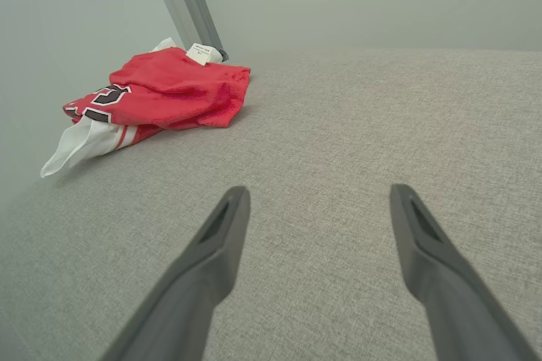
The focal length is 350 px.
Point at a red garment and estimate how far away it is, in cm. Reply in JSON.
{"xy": [168, 93], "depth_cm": 39.0}
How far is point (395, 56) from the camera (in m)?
0.433
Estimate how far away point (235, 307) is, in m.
0.210
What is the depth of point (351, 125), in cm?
31.3
